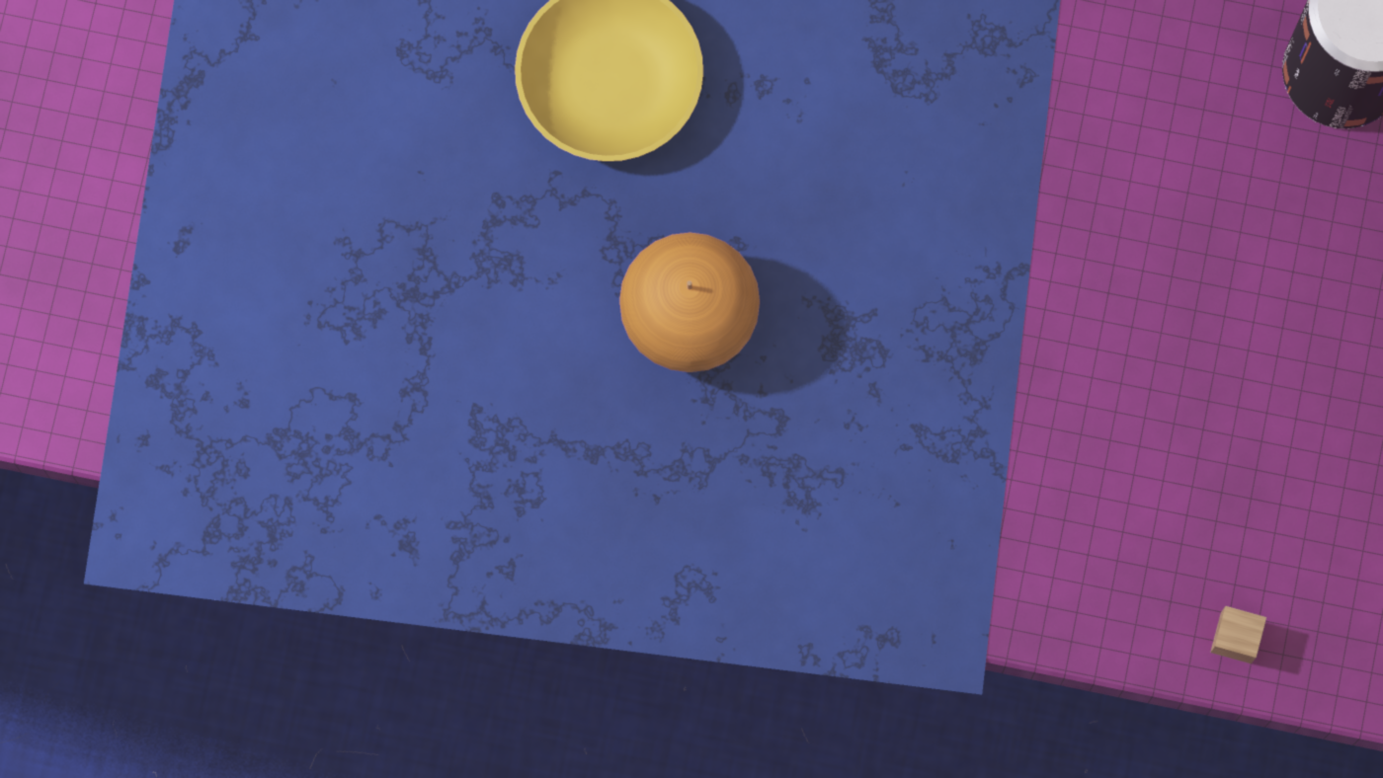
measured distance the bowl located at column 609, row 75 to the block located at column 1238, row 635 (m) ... 0.5
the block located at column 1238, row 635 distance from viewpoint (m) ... 2.4
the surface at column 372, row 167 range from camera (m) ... 2.5
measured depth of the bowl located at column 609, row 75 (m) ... 2.5
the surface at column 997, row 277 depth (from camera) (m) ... 2.5
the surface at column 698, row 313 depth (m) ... 2.4
